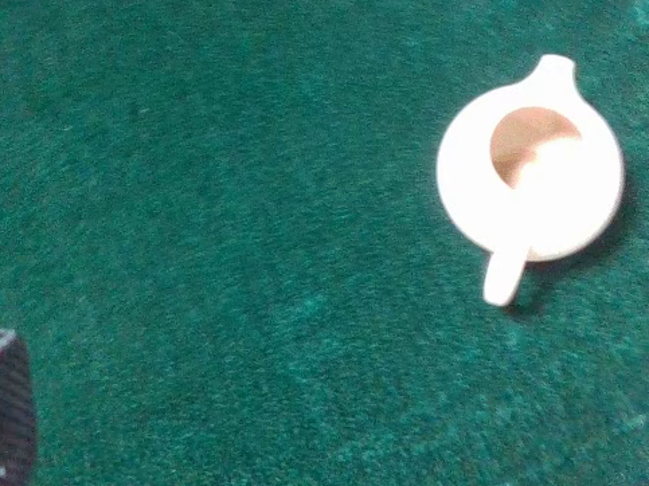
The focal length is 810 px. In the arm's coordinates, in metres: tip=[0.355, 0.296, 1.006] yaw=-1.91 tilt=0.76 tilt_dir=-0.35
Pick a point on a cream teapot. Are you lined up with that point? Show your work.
Cream teapot: pixel (530, 177)
Where the gripper would land if lowered vertically: (339, 454)
Error right in the image ≈ 0.103 m
Error up in the image ≈ 0.138 m
Image right, in the arm's axes = (cos(yaw), sin(yaw)) = (cos(-1.91), sin(-1.91)) = (-0.333, -0.943)
Image up, in the arm's axes = (-sin(yaw), cos(yaw)) = (0.943, -0.333)
Move = error right × image right + error up × image up = 0.103 × (-0.333, -0.943) + 0.138 × (0.943, -0.333) = (0.096, -0.143) m
Target = tip + move = (0.355, 0.296) + (0.096, -0.143) = (0.451, 0.153) m
Distance to move = √(0.096² + (-0.143)²) = 0.172 m
Lined up (within 0.02 m)? 0.172 ≥ 0.02, so no
